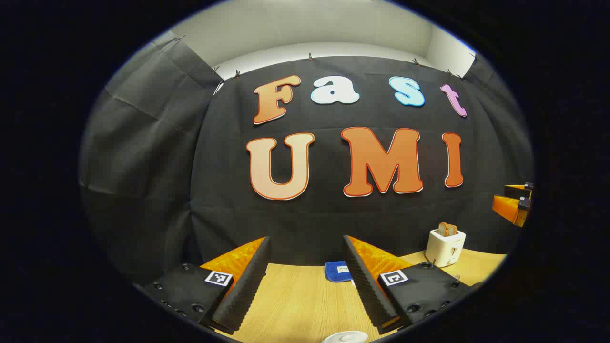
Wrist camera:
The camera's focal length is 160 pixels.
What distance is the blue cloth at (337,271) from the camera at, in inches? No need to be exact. 20 in
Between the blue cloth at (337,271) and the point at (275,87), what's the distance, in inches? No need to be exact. 42 in
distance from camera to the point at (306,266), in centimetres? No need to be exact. 60 cm
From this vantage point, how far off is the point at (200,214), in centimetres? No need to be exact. 60 cm
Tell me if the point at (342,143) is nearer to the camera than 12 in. no
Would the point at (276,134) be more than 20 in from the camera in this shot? yes
